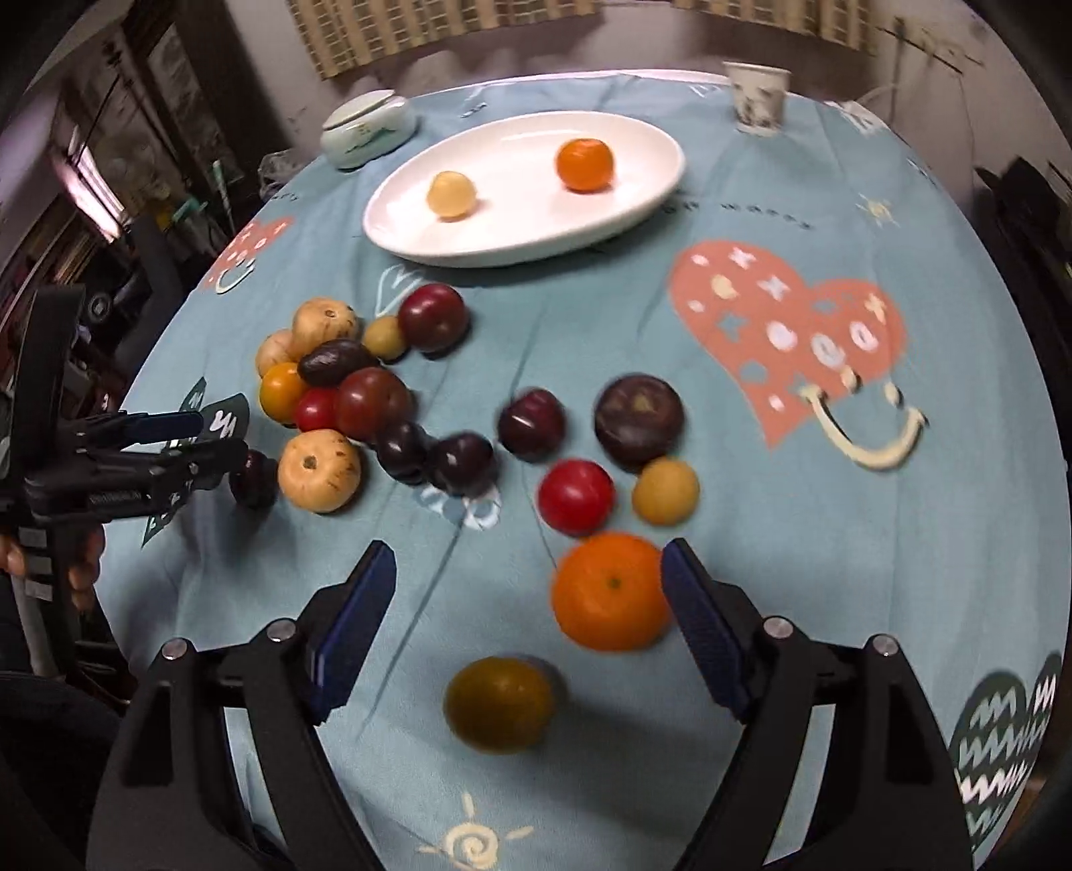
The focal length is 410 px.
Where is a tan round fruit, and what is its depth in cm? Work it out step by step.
Pixel: (668, 485)
Edge pixels: (651, 524), (682, 461)
Apparent span = √((682 − 651)² + (524 − 461)²) = 70 px
Real span ≈ 2.7 cm
Distance = focal length × real span ÷ apparent span = 410 × 2.7 ÷ 70 = 15.8 cm
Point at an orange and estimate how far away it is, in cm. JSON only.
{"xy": [608, 600], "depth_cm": 12.5}
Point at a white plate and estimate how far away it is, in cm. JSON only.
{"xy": [526, 216], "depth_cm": 27.1}
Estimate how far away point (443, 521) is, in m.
0.184
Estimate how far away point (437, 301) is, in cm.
20.9
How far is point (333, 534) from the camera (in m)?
0.191
